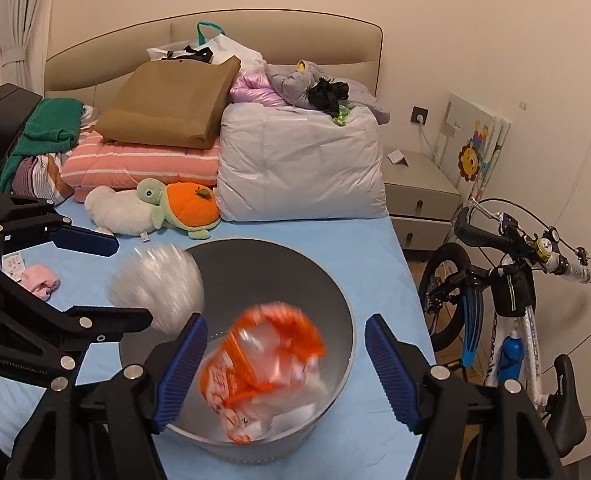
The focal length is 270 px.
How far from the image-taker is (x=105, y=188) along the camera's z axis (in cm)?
68.7

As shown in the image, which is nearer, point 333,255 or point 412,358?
point 412,358

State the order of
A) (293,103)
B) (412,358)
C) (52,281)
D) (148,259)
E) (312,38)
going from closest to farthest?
(412,358) < (148,259) < (52,281) < (293,103) < (312,38)

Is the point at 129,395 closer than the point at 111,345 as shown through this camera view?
Yes

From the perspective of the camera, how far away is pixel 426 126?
1.246 meters

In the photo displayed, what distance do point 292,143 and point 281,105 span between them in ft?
0.498

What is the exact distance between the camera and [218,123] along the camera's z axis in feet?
2.330

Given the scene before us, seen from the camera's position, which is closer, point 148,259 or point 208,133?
point 148,259

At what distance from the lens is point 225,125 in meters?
0.688

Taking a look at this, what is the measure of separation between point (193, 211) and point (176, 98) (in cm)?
35.1

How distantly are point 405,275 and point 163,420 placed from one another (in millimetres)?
699

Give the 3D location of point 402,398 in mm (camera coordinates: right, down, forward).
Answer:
(36, 52, 75)

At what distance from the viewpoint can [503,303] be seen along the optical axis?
21.66 inches

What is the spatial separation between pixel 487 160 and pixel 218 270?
1.185 meters

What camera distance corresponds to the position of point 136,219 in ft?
2.139

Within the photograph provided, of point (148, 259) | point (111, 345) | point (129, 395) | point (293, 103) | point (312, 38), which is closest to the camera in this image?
point (129, 395)

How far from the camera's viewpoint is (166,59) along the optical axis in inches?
29.22

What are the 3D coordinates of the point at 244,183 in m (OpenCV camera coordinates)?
(-0.131, -0.148, 0.690)

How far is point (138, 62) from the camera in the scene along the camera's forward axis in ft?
2.885

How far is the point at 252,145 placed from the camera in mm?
664

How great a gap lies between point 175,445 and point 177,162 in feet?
2.248

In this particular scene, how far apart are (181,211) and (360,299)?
49.5 cm

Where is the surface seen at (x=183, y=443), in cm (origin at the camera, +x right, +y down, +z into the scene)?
(-18.2, 33.4, 33.0)
